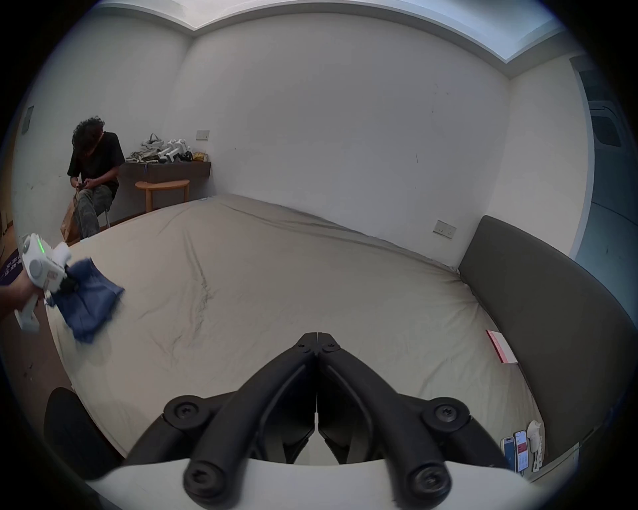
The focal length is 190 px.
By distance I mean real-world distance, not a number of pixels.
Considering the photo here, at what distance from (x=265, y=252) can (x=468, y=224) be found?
4.638 ft

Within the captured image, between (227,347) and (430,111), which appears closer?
(227,347)

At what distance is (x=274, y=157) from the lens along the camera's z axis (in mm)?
1268

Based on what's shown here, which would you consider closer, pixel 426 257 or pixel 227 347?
pixel 227 347

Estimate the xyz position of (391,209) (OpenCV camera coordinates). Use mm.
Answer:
(509, -322, 1239)

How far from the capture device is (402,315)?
24.07 inches

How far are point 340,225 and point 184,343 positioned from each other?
47.90 inches

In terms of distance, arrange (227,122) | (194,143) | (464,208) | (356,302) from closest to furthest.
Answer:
1. (356,302)
2. (464,208)
3. (227,122)
4. (194,143)

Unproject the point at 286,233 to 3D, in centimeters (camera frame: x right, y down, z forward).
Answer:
(-17.4, -11.5, 98.1)

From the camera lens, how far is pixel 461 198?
1.072 meters

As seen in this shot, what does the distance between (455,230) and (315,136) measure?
1.229 m

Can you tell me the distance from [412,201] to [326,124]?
81.0cm

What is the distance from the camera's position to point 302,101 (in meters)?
1.057

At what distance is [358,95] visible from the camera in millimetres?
968

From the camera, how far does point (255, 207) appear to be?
4.112ft

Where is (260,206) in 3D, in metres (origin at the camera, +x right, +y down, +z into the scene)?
(-0.422, -0.354, 1.287)

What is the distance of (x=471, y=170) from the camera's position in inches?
38.29

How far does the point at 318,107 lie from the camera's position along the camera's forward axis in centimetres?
105.7

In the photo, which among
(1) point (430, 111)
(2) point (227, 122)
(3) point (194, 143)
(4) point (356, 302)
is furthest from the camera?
(3) point (194, 143)

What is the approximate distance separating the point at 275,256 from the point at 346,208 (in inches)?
29.63

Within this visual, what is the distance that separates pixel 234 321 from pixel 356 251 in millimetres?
741

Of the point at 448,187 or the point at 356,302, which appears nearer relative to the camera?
the point at 356,302

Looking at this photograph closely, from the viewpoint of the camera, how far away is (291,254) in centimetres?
79.5
